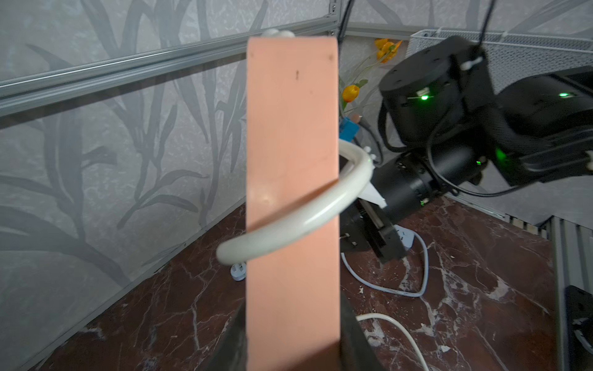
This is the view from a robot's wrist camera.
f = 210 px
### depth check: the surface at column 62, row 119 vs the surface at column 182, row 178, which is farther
The surface at column 182, row 178

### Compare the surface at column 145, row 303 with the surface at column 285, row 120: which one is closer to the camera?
The surface at column 285, row 120

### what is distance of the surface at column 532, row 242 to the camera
Around 52 centimeters

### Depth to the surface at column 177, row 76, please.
Around 41 centimeters

